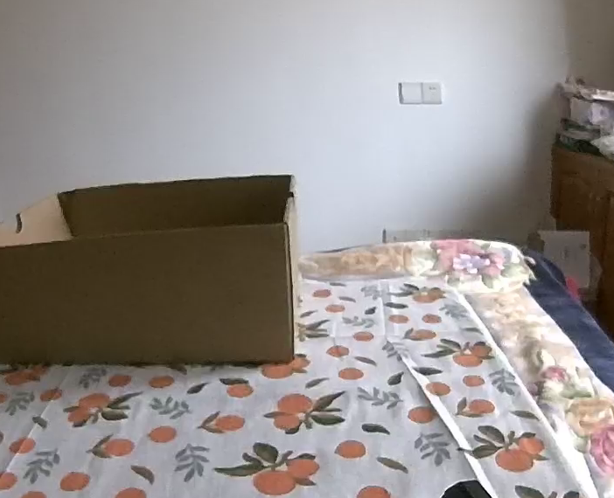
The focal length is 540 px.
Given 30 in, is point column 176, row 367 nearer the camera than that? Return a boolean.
true

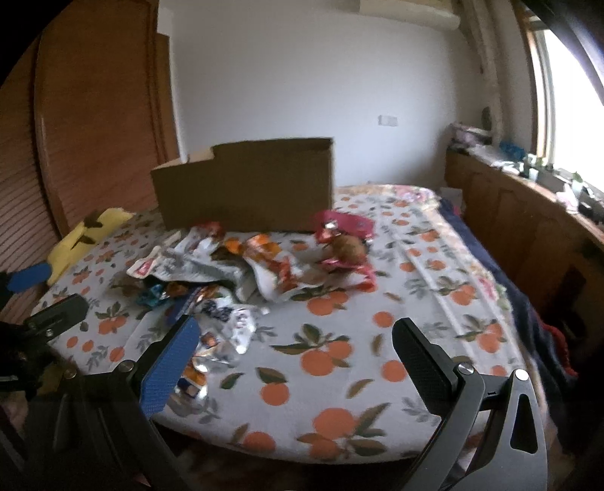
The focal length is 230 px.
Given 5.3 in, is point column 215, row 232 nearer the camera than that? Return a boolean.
false

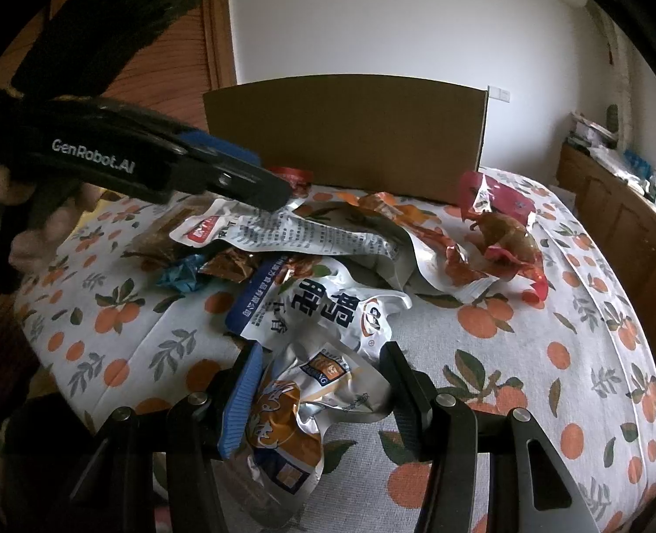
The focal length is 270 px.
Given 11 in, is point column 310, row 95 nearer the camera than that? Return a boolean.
true

